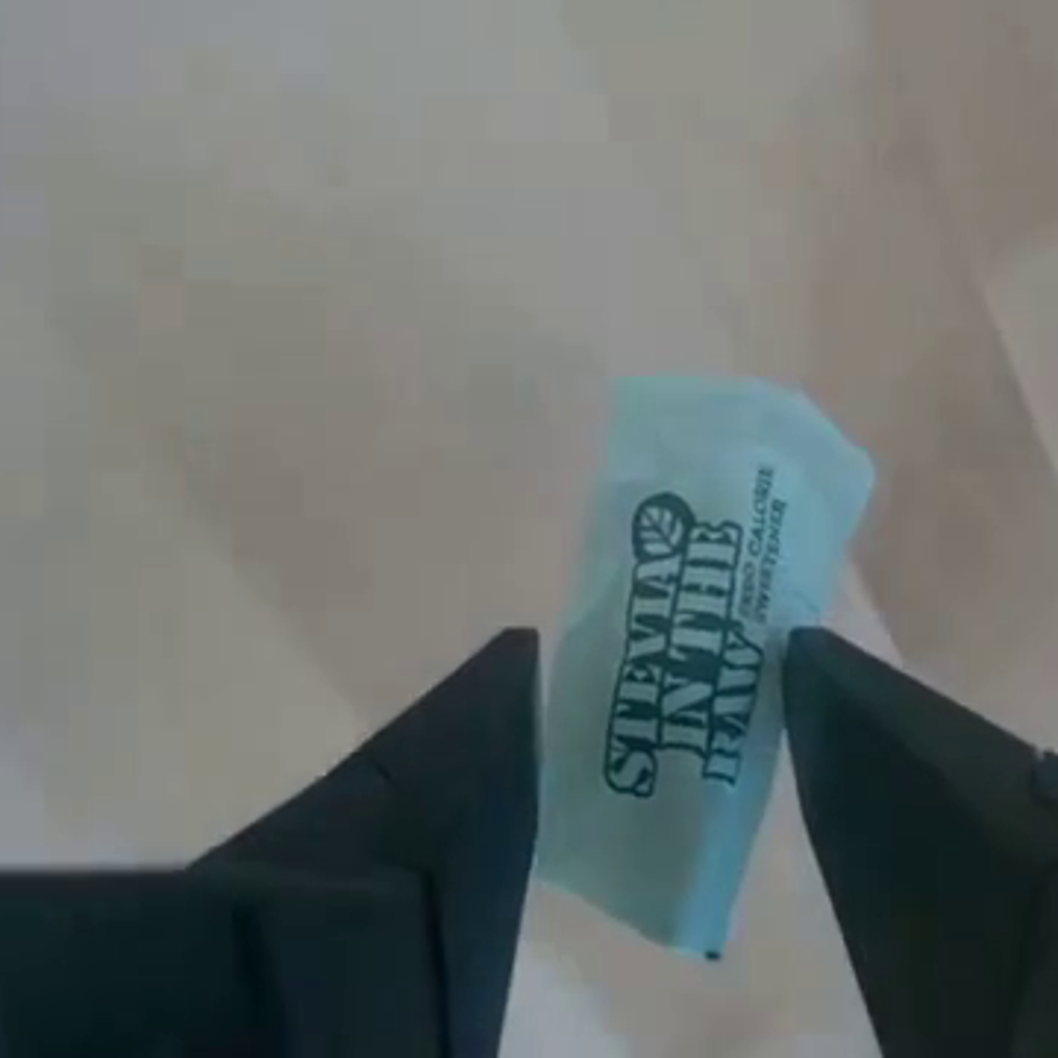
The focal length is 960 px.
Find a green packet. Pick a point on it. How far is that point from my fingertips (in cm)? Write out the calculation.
Where the fingertips would meet: at (654, 692), depth ~ 10.9 cm
Green packet: at (733, 486), depth ~ 10.0 cm
Forward = object depth - fingertip depth = 10.0 - 10.9 = -0.9 cm
Right of the fingertips ~ 0.7 cm
Down from the fingertips ~ -2.3 cm
Total distance = sqrt(forward**2 + right**2 + down**2) = sqrt((-0.9)**2 + 0.7**2 + (-2.3)**2) = 2.6 cm
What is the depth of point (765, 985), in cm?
21.0
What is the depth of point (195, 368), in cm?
15.2
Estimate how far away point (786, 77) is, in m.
0.167
